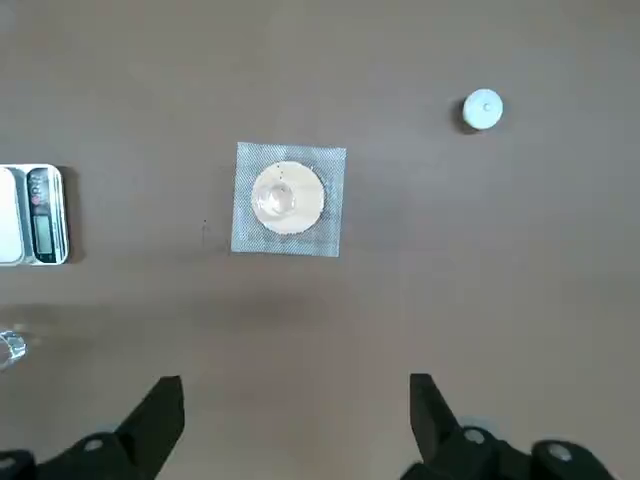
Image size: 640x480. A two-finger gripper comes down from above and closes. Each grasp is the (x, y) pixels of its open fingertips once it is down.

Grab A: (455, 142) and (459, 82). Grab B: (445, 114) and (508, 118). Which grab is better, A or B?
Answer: B

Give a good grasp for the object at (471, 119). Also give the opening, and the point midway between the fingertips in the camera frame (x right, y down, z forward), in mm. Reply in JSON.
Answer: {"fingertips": [[464, 90], [490, 134]], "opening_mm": 71, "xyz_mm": [219, -181, 539]}

